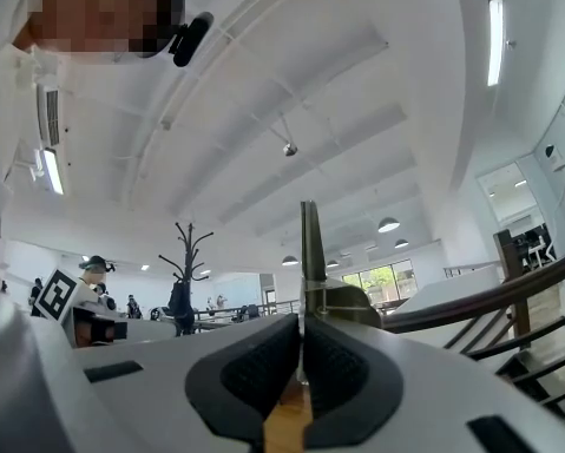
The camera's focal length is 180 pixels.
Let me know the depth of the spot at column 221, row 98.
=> 2.15 m
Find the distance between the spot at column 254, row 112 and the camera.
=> 2.45 m
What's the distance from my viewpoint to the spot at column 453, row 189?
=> 1.96 m
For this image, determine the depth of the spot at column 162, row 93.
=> 1.73 m
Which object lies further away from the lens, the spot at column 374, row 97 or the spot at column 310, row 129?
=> the spot at column 310, row 129
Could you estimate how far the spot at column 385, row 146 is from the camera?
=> 3.09 m
